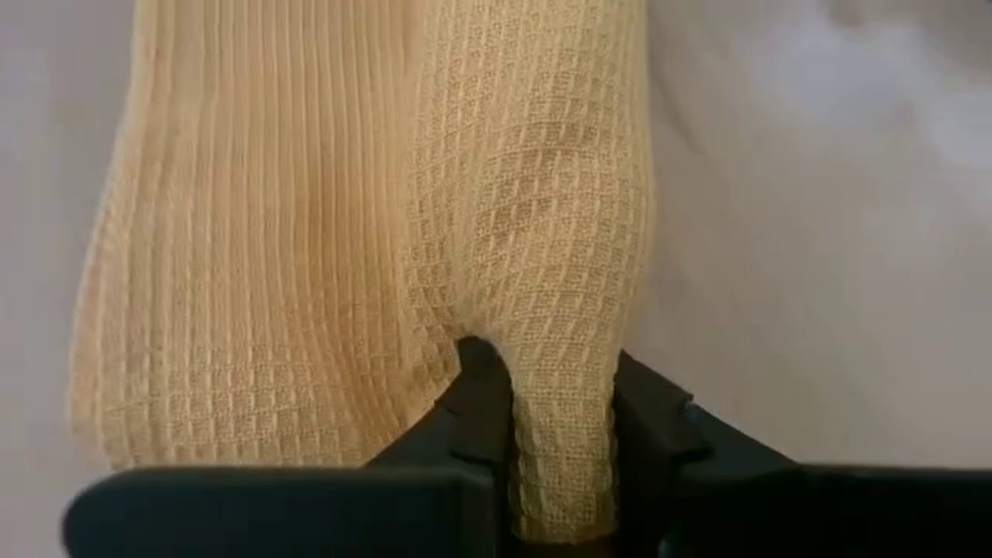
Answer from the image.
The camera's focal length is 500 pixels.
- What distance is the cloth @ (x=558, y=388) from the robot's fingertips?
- 29 millimeters
